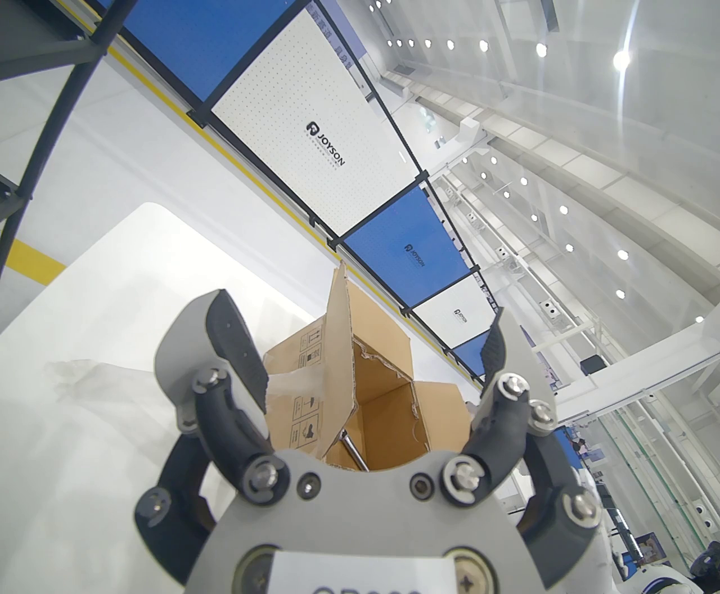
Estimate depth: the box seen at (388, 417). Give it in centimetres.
62.3 cm.
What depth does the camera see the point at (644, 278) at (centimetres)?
488.4 cm.
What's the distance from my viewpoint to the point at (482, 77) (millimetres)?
6190 mm.
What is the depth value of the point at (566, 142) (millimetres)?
5379 mm.
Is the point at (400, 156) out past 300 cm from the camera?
No.
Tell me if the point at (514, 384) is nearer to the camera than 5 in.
Yes.
